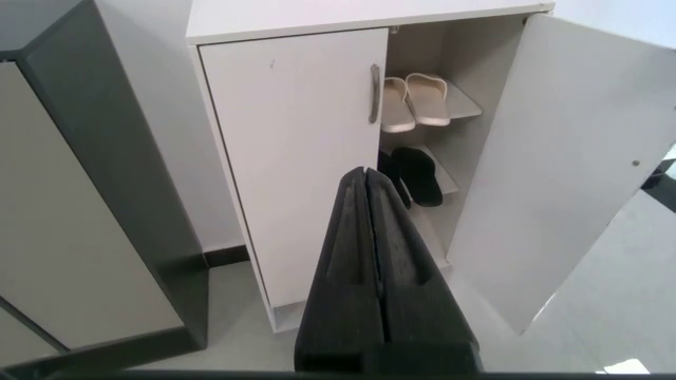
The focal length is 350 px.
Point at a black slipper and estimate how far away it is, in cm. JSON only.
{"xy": [414, 162], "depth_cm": 82.6}
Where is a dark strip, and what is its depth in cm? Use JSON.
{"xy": [24, 320], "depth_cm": 64.4}
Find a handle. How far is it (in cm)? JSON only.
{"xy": [374, 67], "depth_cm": 47.6}
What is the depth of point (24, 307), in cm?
62.3
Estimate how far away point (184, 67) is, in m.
0.68
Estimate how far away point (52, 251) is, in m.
0.55
